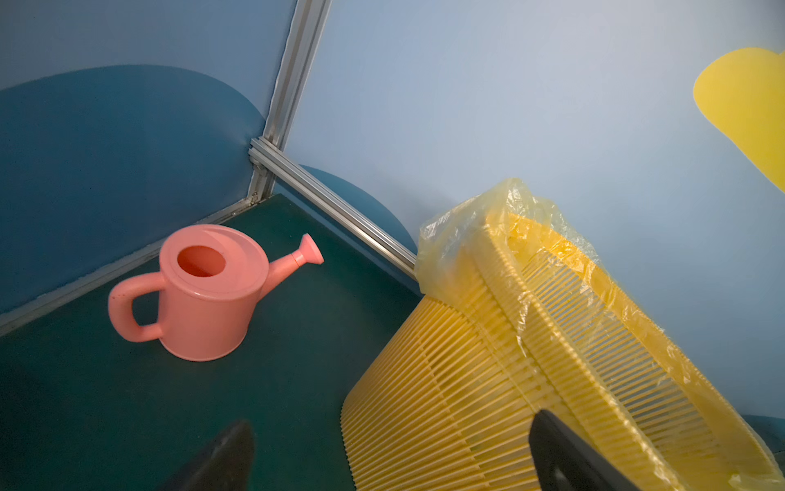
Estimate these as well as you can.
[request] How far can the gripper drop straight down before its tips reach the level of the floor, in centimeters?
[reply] The tips are 26.8 cm up.
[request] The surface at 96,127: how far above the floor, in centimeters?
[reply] It's 14.1 cm up.
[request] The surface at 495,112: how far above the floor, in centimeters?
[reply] Its height is 34.4 cm.
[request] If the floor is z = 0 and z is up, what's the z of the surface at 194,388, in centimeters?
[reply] It's 0.0 cm up.
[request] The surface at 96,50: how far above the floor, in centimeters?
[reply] It's 20.4 cm up.
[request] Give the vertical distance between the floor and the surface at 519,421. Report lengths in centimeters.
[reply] It's 24.7 cm up.
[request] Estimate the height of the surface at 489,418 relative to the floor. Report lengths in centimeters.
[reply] It's 22.8 cm up.
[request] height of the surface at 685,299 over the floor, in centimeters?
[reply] It's 32.4 cm up.
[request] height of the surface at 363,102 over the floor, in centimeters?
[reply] Its height is 23.9 cm.
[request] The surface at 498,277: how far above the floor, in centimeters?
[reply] It's 29.0 cm up.
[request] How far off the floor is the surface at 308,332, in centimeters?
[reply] Its height is 0.0 cm.
